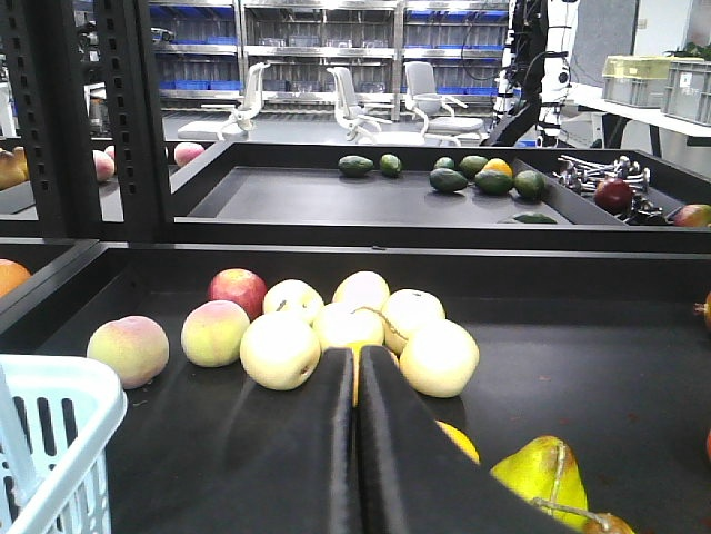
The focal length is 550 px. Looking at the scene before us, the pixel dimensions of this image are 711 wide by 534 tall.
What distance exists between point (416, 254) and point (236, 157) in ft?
2.969

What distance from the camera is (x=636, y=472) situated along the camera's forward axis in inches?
19.47

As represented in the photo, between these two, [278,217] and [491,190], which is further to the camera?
[491,190]

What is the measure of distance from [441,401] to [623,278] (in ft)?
1.286

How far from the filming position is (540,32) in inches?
88.96

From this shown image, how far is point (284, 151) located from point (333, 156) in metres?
0.140

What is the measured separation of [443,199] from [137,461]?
3.126 ft

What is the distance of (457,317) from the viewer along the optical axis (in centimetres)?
77.1

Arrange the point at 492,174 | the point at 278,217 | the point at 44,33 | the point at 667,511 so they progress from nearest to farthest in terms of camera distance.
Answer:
the point at 667,511, the point at 44,33, the point at 278,217, the point at 492,174

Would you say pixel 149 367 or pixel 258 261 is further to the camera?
pixel 258 261

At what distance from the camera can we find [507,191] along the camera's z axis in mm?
1372

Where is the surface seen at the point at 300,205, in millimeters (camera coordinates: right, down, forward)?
(-118, -100, 1235)

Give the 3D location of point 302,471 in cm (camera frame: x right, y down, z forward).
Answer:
(-0.6, 2.9, 7.2)

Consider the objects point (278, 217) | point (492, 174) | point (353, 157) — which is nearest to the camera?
point (278, 217)

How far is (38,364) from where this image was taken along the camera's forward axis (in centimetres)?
36.8

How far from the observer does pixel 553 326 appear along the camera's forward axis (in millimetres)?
749

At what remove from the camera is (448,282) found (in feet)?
2.691

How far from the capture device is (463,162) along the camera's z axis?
4.887 ft

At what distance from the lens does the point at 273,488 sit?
0.220 ft

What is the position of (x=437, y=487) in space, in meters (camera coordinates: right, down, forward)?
(0.010, 0.029, 0.068)

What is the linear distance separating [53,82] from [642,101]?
2.575 meters

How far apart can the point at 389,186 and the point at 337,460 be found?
135.5 cm

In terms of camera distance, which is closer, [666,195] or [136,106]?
[136,106]
